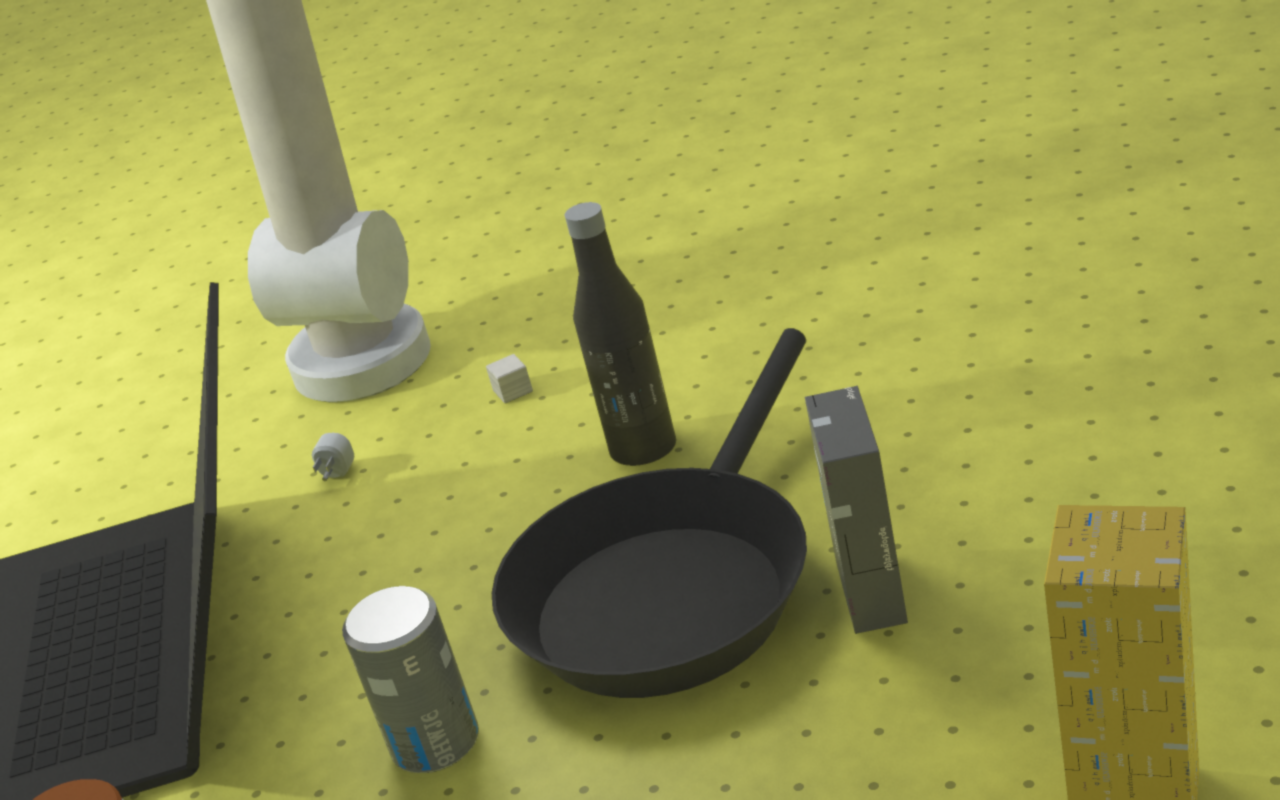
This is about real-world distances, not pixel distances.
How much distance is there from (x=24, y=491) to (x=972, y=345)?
905 millimetres

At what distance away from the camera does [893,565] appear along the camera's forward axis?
121.5 cm

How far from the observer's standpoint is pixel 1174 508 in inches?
38.09

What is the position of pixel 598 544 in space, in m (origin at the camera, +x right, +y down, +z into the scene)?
(-0.033, 0.116, 1.387)

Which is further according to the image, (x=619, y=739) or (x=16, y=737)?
(x=16, y=737)

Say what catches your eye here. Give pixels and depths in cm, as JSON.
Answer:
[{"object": "bottle", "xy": [617, 347], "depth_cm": 142.0}, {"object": "box", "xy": [1123, 652], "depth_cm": 95.0}]

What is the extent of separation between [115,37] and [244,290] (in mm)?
1096

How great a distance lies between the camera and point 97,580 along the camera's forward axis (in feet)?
4.886

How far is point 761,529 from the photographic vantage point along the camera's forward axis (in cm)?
134.4

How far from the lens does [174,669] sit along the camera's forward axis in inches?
53.60

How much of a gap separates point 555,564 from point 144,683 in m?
0.333

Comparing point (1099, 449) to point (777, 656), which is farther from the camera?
point (1099, 449)

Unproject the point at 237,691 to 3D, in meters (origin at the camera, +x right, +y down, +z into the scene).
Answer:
(-0.311, 0.225, 1.341)

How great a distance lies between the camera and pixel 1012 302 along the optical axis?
1.576 metres

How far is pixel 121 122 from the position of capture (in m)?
2.484

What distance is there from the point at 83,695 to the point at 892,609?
63.2cm

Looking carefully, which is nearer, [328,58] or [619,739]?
[619,739]

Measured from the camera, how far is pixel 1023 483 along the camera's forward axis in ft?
4.434
